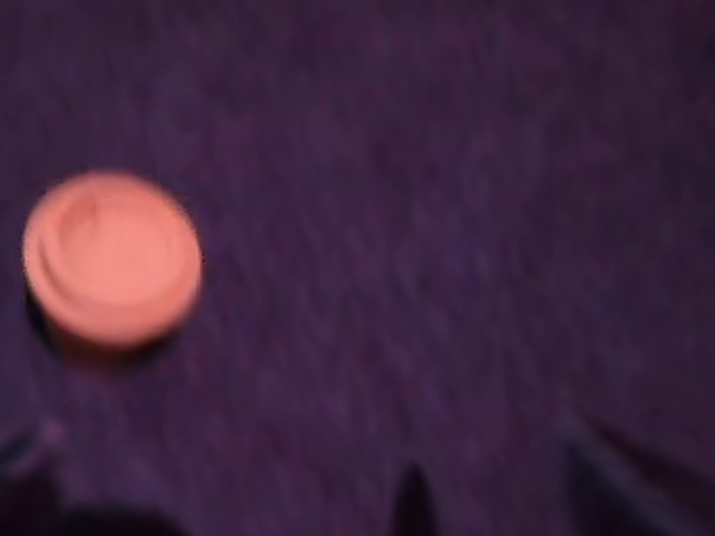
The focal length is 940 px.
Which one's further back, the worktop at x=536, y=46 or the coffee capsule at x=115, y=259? the worktop
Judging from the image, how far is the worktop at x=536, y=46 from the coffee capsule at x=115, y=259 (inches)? 6.2 inches
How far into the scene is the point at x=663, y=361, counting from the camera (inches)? 9.1 inches
